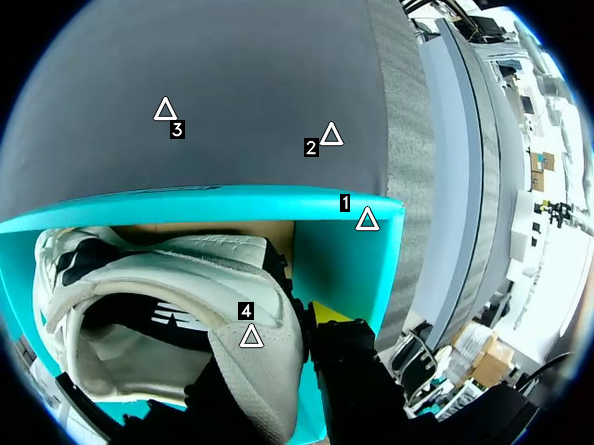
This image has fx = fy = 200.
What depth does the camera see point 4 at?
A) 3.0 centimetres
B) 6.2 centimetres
B)
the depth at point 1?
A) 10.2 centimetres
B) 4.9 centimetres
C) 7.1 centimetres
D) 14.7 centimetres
C)
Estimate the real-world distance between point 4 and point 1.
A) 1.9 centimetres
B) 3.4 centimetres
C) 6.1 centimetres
C)
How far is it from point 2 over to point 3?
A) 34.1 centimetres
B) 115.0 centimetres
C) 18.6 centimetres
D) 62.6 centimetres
C)
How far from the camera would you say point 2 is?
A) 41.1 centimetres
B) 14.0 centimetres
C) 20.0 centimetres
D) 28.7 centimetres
C)
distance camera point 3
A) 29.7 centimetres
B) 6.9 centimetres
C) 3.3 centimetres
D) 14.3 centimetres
D)
